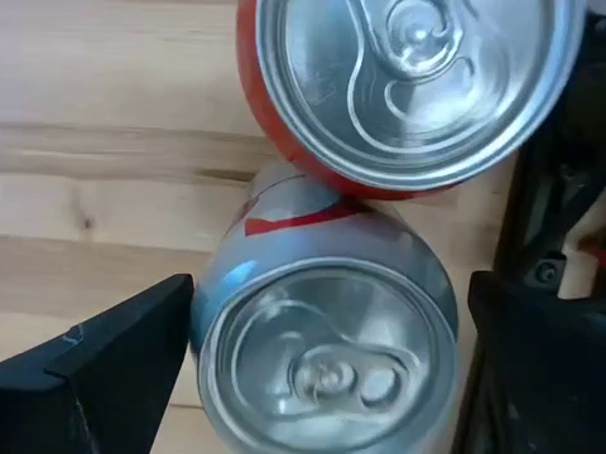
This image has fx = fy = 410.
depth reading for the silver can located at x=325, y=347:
82 mm
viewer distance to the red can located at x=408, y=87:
70 mm
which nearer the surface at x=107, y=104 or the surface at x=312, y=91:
the surface at x=312, y=91
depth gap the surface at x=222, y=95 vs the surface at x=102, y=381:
119 mm
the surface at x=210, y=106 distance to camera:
187 mm
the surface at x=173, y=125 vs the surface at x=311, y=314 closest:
the surface at x=311, y=314
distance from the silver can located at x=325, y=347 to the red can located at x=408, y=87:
51 mm
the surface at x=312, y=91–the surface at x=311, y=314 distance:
43 mm
